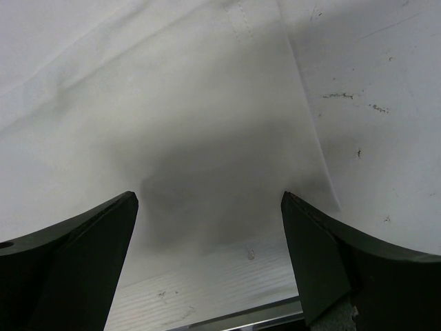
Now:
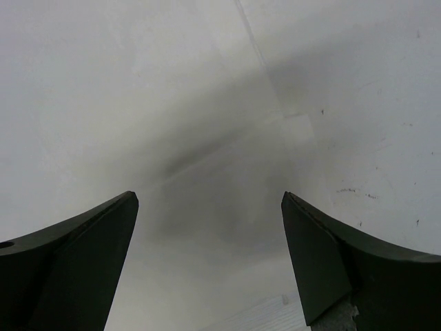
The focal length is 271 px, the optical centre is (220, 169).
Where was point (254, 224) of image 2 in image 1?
[198, 142]
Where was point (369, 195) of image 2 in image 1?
[375, 105]
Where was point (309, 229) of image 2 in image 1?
on the gripper
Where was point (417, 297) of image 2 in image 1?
on the gripper
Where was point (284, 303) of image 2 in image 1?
[250, 257]
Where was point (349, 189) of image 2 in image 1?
[343, 94]
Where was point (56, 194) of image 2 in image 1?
out of view
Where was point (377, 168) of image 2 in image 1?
[390, 58]
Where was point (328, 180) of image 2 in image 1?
[309, 75]
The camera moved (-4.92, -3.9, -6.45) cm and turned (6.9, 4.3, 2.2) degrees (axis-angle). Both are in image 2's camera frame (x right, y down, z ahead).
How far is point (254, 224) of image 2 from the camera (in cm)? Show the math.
In image 1: (198, 142)
Lens distortion: small
Without the rotation = (198, 142) rotated by (-6.9, -4.3, -2.2) degrees = (177, 176)
Disparity in x = 177 - 254 = -77 px
Pixels from centre = 177 - 220 = -43 px
Depth = (focal length * move right - pixels from centre * move ahead) / disparity = (271 * (-4.92) - (-43) * (-6.45)) / (-77) = (-1333.32 - 277.35) / (-77) = -1610.67 / (-77) = 20.9 cm
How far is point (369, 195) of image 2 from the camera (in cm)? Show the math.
In image 1: (375, 105)
Lens distortion: small
Without the rotation = (375, 105) rotated by (-6.9, -4.3, -2.2) degrees = (344, 135)
Disparity in y = 135 - 195 = -60 px
Pixels from centre = 135 - 169 = -34 px
Depth = (focal length * move down - pixels from centre * move ahead) / disparity = (271 * (-3.9) - (-34) * (-6.45)) / (-60) = (-1056.9 - 219.3) / (-60) = -1276.2 / (-60) = 21.3 cm
